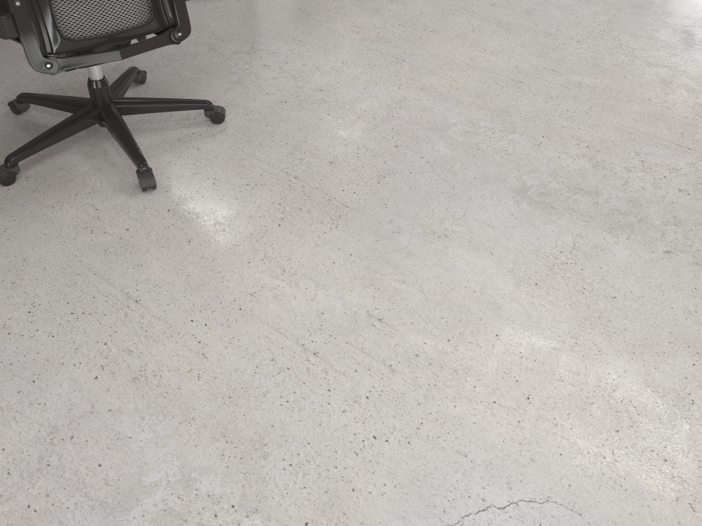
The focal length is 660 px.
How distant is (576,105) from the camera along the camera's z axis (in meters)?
2.60

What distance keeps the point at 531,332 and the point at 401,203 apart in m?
0.61

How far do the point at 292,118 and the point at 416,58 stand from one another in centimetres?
74

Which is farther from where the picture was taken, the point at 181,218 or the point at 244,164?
the point at 244,164

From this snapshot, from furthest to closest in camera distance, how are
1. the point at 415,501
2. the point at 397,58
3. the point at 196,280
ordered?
the point at 397,58 → the point at 196,280 → the point at 415,501

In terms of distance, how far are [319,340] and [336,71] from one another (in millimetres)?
1460

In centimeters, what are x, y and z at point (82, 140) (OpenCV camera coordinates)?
(-94, -43, 228)

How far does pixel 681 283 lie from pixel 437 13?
6.33ft

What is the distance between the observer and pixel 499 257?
192 cm

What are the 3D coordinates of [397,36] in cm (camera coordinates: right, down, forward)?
(22, -105, 301)

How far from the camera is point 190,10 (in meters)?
3.13

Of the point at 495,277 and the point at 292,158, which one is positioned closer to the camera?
the point at 495,277

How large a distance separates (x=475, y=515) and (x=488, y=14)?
2.60 m

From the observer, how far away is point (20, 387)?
1528 mm

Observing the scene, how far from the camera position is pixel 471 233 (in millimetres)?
1996

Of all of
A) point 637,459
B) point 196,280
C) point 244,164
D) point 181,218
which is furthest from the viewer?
point 244,164

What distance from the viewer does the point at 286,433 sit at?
147 cm

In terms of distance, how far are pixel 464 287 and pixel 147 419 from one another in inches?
35.0

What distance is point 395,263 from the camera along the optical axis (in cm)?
189

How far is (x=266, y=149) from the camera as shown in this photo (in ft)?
7.48

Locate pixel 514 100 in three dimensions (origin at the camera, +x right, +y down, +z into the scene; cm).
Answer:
(65, -65, 261)

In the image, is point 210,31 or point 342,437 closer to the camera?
point 342,437

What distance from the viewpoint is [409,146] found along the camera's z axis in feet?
7.65
